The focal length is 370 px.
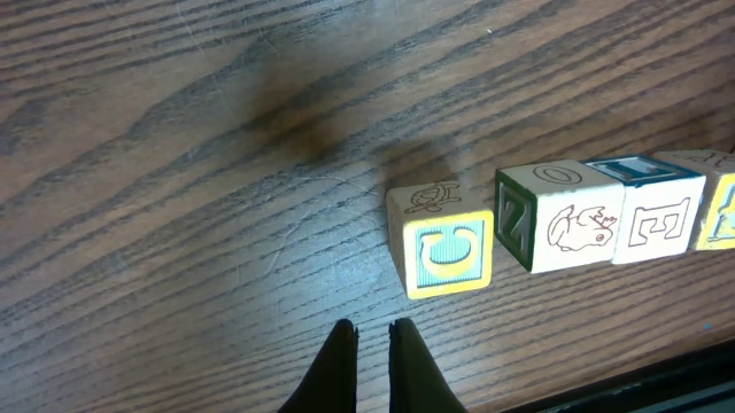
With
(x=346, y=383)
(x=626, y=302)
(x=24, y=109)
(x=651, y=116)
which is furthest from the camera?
(x=626, y=302)

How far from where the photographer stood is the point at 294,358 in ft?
0.551

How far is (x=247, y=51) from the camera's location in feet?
0.387

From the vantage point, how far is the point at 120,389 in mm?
162

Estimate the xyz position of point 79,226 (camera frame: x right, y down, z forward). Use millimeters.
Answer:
(-104, 7, 132)

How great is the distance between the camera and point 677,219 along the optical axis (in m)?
0.128

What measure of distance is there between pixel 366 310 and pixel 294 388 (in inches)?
2.13

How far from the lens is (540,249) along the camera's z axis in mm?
125

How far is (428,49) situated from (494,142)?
0.043m

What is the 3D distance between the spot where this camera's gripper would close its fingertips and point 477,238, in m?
0.050

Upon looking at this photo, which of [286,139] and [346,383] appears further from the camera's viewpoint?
[286,139]

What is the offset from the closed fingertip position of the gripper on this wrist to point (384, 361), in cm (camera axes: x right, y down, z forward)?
(0.8, 3.9, 8.0)

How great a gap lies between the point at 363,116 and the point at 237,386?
134mm

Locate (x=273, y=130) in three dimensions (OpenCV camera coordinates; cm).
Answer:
(-3.3, -2.7, 12.9)

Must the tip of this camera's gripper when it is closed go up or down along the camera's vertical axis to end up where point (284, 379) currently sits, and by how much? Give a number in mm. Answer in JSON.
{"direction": "down", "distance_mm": 46}

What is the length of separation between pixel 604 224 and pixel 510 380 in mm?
107

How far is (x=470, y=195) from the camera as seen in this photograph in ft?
0.421

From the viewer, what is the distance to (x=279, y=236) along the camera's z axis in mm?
144

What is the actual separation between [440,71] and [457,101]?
0.012 metres

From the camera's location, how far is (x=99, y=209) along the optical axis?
0.131 meters

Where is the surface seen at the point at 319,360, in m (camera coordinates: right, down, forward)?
(-0.010, 0.030, 0.072)

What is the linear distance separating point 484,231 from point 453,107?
1.82 inches

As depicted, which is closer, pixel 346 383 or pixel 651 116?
pixel 346 383

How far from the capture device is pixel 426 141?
0.137 m

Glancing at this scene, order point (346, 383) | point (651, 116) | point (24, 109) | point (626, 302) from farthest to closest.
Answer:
point (626, 302)
point (651, 116)
point (24, 109)
point (346, 383)

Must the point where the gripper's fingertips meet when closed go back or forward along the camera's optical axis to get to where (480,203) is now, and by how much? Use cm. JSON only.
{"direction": "forward", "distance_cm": 2.7}
